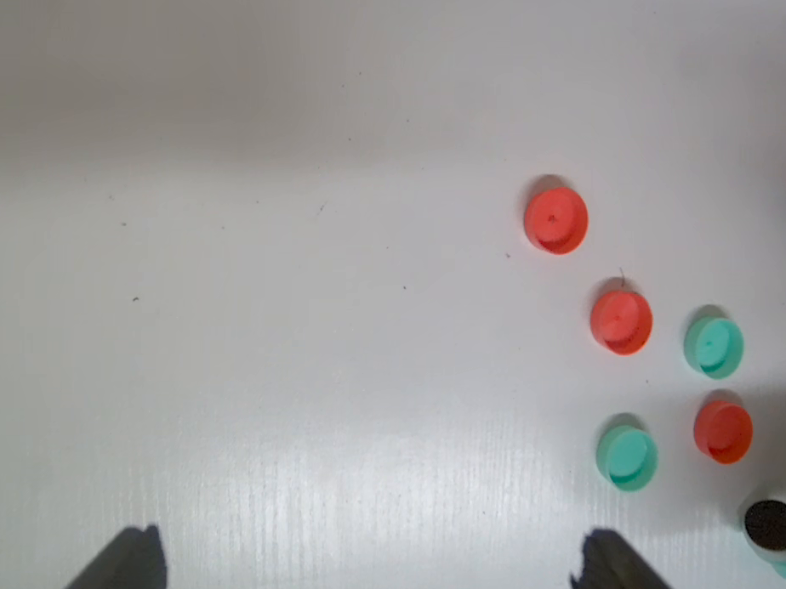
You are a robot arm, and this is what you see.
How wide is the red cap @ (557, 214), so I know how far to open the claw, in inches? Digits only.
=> 1.1
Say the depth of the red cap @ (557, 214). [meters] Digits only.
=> 0.243
